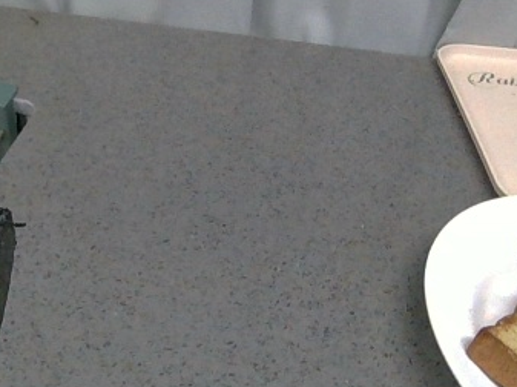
Aligning the TCP with the plate located at (467, 277) requires a shift to the right.
The plate located at (467, 277) has a depth from the camera of thirty-eight centimetres.
